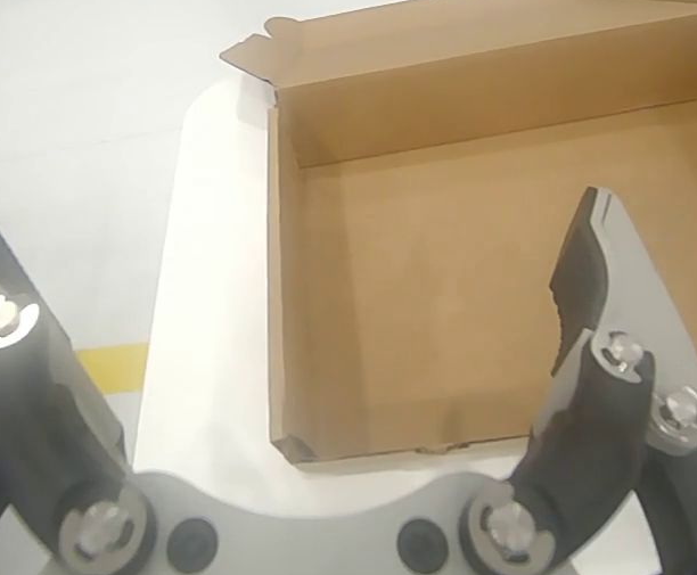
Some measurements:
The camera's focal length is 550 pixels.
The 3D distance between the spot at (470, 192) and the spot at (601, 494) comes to 31.1 centimeters.
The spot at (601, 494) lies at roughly 7.8 centimeters from the camera.
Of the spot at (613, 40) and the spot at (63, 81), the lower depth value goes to the spot at (613, 40).
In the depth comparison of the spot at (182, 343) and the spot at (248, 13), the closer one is the spot at (182, 343).
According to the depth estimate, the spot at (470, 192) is 37.1 centimeters from the camera.
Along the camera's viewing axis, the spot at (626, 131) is 37.4 centimeters out.
